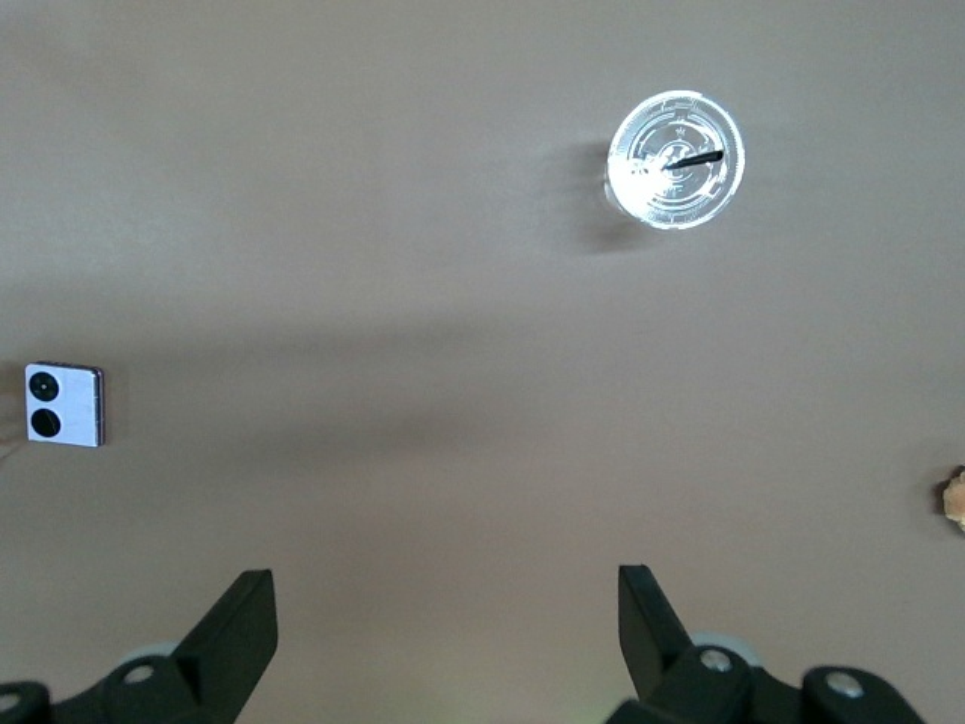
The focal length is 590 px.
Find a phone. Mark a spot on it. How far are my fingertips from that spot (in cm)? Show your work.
Where the fingertips would meet: at (447, 576), depth ≈ 16.4 cm
Phone: at (65, 404), depth ≈ 60.6 cm
Forward = object depth - fingertip depth = 60.6 - 16.4 = 44.2 cm
Right of the fingertips ≈ -43.0 cm
Down from the fingertips ≈ -1.7 cm
Straight-line distance = √(forward² + right² + down²) = √(44.2² + (-43.0)² + (-1.7)²) = 61.7 cm
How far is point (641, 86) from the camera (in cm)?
54.1
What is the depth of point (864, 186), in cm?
54.9
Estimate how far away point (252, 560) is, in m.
0.649
